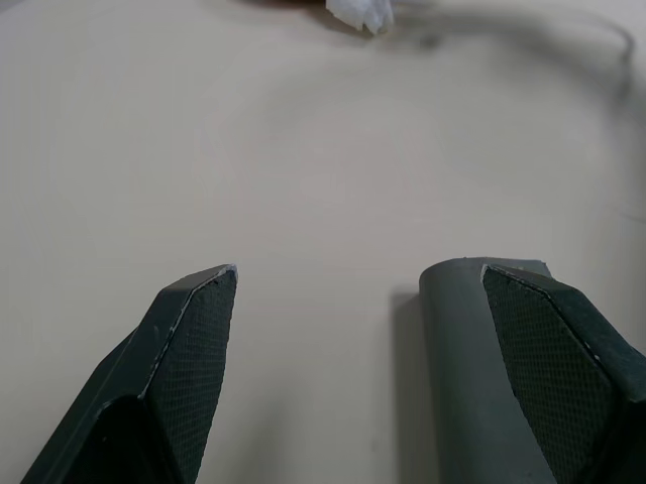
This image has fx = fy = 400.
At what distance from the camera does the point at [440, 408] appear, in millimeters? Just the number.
154
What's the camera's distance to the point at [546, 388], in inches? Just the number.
2.9
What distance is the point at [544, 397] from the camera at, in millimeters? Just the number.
74
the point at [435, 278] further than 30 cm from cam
No
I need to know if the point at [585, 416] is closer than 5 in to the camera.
Yes
